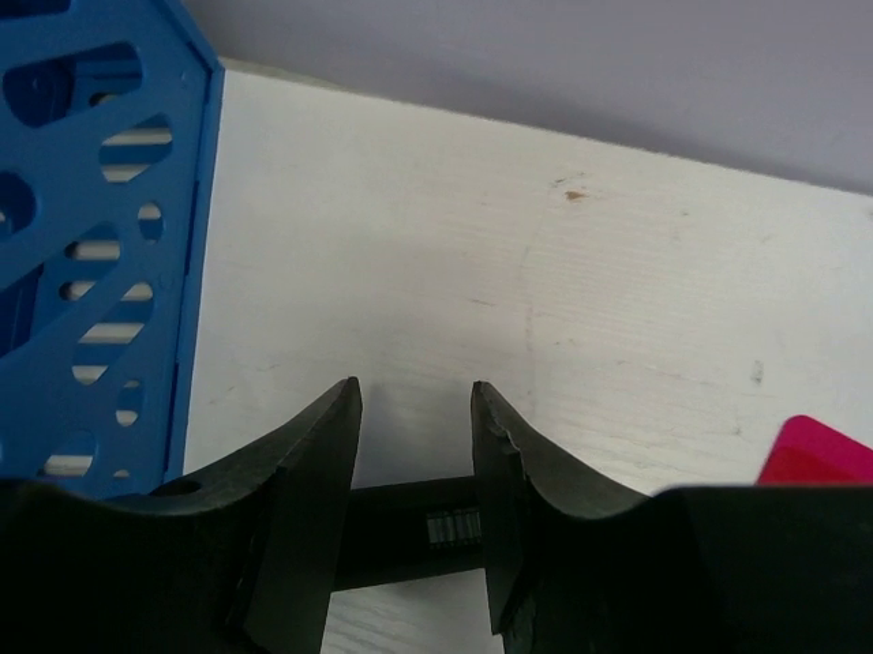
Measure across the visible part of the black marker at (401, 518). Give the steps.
Real size ≈ 2.6 cm
Opposite edges: (397, 485), (411, 579)
Apparent size = sqrt((411 - 397)^2 + (579 - 485)^2) = 95 px
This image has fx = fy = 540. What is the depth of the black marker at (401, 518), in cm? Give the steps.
Distance = focal length * real size / apparent size = 540 * 2.6 / 95 = 14.8 cm
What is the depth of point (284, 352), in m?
0.175
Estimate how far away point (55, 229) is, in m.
0.120
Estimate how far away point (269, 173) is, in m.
0.188
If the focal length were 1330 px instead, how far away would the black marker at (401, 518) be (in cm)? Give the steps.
Distance = focal length * real size / apparent size = 1330 * 2.6 / 95 = 36.4 cm
